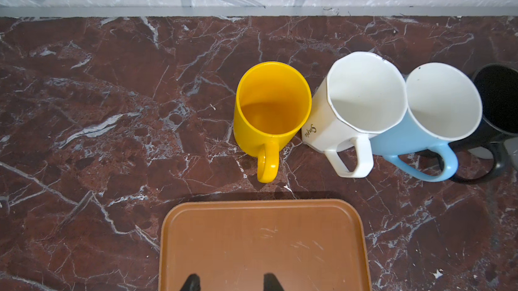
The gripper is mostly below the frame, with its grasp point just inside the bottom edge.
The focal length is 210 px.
Operator: Report the mug seen at (359, 98)'s offset above or below the gripper's aim line in the tool frame.
Robot: 45 millimetres up.
Operator: Report the light blue cup seen at (444, 113)'s offset above or below the gripper's aim line in the tool frame.
Robot: 32 millimetres up.
Operator: Checking: how far is the orange tray seen at (229, 242) from my camera right now?
Robot: 282 millimetres.
Operator: Left or right of the gripper: the mug seen at (359, 98)?
Robot: Right.
Operator: Quick one: lateral offset from the jaws to the light blue cup seen at (444, 113)?
Robot: 250 millimetres to the right.
